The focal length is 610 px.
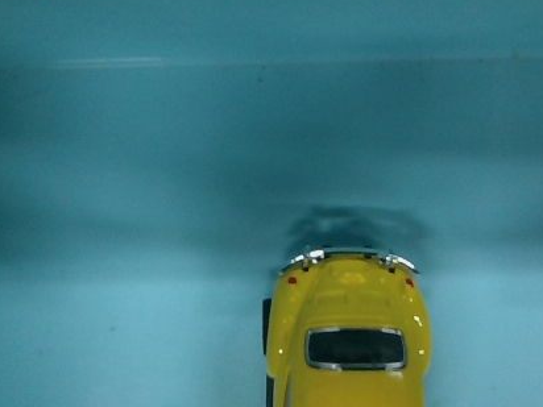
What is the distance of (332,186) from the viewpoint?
184 mm

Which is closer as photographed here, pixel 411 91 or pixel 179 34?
pixel 179 34

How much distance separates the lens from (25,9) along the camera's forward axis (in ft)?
0.455

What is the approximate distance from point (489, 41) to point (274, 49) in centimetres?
5.9

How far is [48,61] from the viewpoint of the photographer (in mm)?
180

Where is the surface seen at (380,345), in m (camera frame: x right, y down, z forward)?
(0.028, 0.037, 0.157)

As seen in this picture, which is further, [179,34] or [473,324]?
[473,324]

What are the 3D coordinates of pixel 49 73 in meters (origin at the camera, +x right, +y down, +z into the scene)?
(-0.064, -0.038, 0.183)

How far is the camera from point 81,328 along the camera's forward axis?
0.193 meters

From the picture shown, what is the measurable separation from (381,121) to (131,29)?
0.074 metres

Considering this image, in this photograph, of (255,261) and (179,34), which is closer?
(179,34)

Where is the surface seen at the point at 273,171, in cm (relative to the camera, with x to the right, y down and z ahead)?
(0.1, -0.9, 18.4)

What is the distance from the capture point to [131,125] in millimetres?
183

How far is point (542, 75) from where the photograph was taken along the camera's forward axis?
17.9 cm

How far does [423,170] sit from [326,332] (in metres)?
0.059

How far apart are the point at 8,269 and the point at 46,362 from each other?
3.2 centimetres

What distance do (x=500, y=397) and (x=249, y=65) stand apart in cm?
13.1

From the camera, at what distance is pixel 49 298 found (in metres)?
0.192

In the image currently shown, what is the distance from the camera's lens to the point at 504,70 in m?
0.179

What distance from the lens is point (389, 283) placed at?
0.546 ft

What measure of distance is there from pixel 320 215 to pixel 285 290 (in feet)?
0.093
